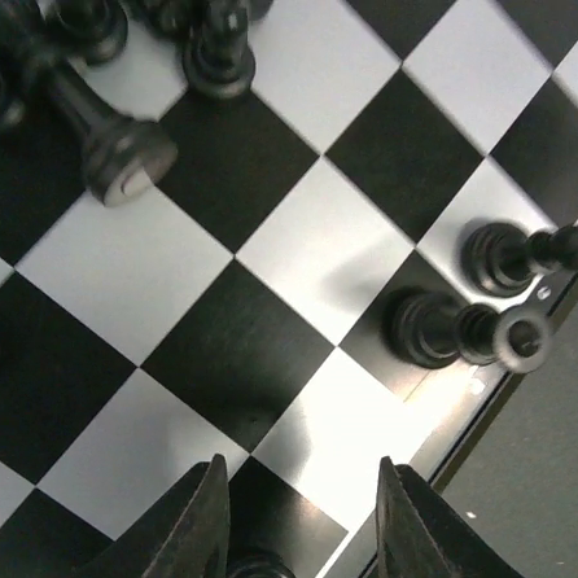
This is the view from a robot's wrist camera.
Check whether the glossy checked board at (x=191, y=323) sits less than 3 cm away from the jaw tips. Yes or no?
No.
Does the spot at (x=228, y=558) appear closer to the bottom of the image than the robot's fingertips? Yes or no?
Yes.
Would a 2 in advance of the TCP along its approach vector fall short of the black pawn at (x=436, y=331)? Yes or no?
No.
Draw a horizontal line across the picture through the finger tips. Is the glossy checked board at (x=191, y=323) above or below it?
Above.
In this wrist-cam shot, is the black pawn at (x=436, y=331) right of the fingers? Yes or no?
Yes.
